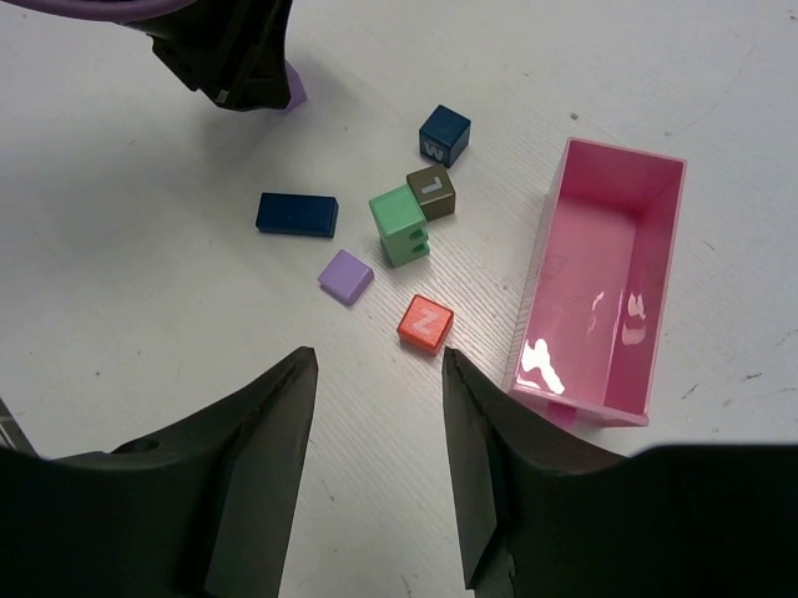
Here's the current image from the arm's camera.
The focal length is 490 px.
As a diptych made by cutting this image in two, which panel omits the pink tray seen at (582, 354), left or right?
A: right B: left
B
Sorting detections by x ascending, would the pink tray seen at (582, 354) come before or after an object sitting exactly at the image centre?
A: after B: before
A
